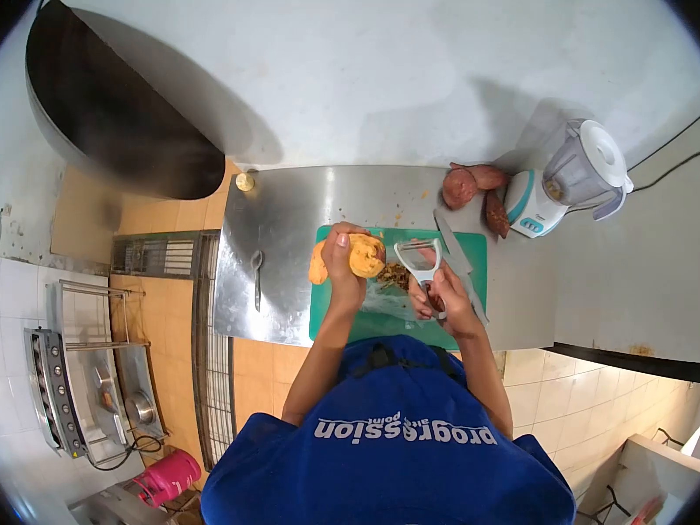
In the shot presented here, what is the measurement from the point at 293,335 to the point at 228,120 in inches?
22.54

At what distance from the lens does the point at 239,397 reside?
1.45m

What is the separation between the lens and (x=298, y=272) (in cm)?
71.6

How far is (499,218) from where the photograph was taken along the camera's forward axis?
60.9 cm

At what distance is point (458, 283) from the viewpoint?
37.2 centimetres

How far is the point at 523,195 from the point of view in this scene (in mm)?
552

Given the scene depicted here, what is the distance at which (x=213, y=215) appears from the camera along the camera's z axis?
5.553ft

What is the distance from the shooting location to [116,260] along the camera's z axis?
188.9 cm

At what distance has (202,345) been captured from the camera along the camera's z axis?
1.57 m

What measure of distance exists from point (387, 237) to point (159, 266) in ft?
6.50

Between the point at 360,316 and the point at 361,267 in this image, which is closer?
the point at 361,267

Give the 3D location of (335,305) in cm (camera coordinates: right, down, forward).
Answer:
(-2.2, 6.7, 41.0)

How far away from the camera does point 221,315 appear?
719 millimetres

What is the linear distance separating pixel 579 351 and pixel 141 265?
9.822 feet

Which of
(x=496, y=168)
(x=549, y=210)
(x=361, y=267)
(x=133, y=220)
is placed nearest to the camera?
(x=361, y=267)

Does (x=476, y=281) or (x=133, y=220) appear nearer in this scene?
(x=476, y=281)

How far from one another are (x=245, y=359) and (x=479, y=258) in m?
1.45

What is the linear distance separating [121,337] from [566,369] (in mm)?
3591

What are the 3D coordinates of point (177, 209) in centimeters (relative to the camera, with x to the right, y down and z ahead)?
(-132.2, -41.1, 172.3)

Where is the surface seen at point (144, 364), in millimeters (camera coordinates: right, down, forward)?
(-1578, 781, 1501)

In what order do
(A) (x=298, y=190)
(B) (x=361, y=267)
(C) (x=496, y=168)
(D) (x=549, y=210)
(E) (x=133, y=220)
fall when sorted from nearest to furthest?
(B) (x=361, y=267), (D) (x=549, y=210), (C) (x=496, y=168), (A) (x=298, y=190), (E) (x=133, y=220)

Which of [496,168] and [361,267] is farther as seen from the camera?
[496,168]

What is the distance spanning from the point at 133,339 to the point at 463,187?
242.1 cm
